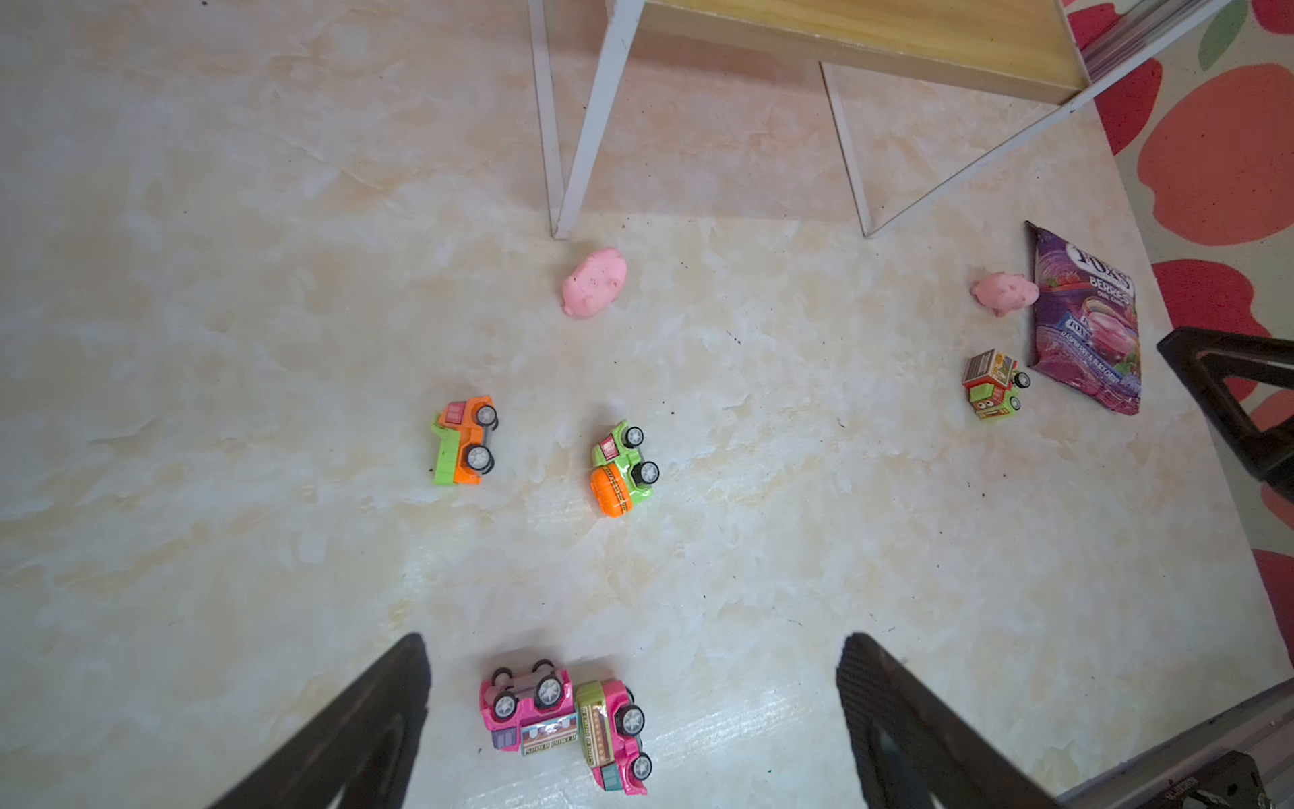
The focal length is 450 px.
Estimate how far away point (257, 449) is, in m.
0.242
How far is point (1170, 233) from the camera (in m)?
0.579
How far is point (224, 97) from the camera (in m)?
0.275
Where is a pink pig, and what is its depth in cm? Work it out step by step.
Position in the image: (590, 288)
Endpoints: (565, 313), (622, 256)
Span in pixels = √((622 - 565)² + (313 - 256)²) = 81 px
Actual span ≈ 5.2 cm
Distance from the camera = focal length × actual span / span in pixels = 450 × 5.2 / 81 = 28.9 cm
